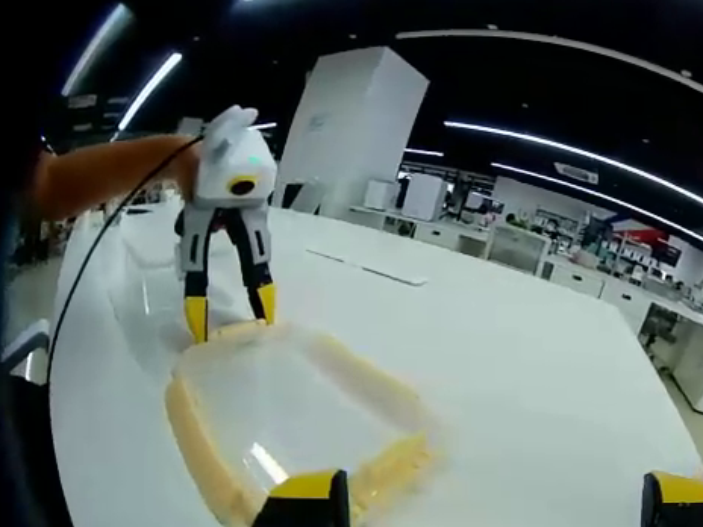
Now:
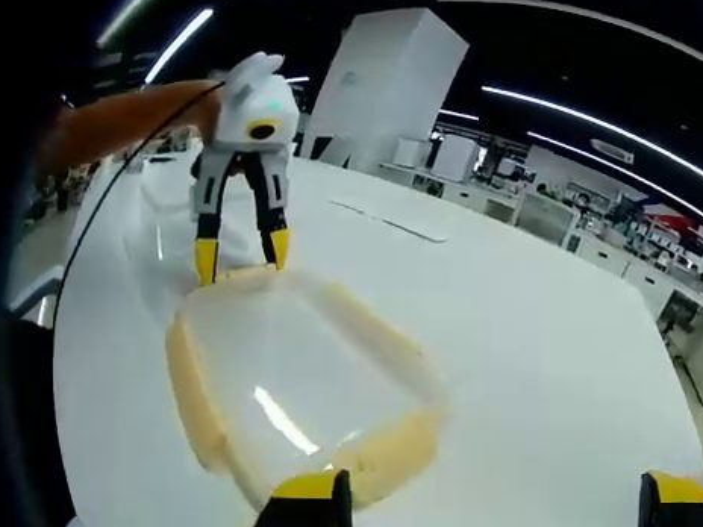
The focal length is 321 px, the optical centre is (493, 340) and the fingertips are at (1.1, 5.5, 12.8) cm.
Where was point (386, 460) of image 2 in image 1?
[383, 492]
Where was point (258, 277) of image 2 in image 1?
[249, 333]
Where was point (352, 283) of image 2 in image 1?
[341, 333]
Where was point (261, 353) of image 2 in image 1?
[260, 406]
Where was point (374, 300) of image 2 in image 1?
[364, 349]
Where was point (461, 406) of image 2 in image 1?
[454, 437]
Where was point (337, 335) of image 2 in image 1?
[332, 384]
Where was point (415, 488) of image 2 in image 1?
[413, 514]
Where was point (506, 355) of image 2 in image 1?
[495, 389]
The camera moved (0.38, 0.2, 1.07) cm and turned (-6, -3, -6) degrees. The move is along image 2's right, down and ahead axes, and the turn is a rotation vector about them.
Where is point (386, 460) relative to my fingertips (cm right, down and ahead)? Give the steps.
Match in image 1: (383, 492)
Lens distortion: too large to triangulate
Depth ≈ 14.8 cm
Right of the camera ≈ -5.4 cm
Down from the camera ≈ 6.1 cm
Offset = (right, down, depth) - fingertips = (-5.4, 6.1, 14.8) - (1.1, 5.5, 12.8) = (-6.5, 0.6, 2.0) cm
Would closing now pinch that exact spot? no
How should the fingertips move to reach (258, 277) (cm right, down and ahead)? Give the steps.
Match in image 1: (249, 333)
Lens distortion: too large to triangulate
Depth ≈ 22.7 cm
Right of the camera ≈ -21.2 cm
Down from the camera ≈ -5.6 cm
Offset = (right, down, depth) - fingertips = (-21.2, -5.6, 22.7) - (1.1, 5.5, 12.8) = (-22.3, -11.1, 9.9) cm
Would closing now pinch that exact spot? no
